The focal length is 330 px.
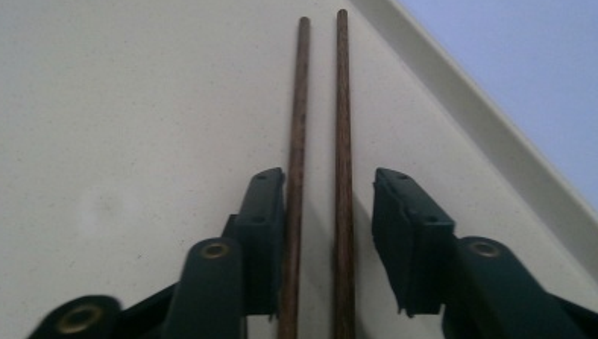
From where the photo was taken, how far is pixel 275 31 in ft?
0.469

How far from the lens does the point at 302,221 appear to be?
4.36 inches

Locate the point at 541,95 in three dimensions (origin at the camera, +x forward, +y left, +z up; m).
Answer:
(0.139, -0.102, 0.031)

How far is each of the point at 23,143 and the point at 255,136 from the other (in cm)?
8.4

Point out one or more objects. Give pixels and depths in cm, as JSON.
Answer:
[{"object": "beige tray", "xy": [131, 107], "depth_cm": 12.7}]

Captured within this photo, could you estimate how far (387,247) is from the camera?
8.1 centimetres

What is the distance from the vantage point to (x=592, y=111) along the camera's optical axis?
0.136 metres

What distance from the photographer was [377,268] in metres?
0.107

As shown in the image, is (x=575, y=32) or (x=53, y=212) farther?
(x=575, y=32)

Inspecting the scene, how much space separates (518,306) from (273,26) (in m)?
0.132

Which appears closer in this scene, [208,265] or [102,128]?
[208,265]

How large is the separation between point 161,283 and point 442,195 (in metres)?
0.099

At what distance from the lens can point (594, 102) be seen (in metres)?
0.138

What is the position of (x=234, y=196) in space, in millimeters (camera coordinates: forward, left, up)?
(115, 22, -9)

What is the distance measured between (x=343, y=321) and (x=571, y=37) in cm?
16.3

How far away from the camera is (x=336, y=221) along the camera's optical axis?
11.2 centimetres

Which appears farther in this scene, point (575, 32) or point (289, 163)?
point (575, 32)

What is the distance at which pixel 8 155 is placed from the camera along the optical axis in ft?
0.387
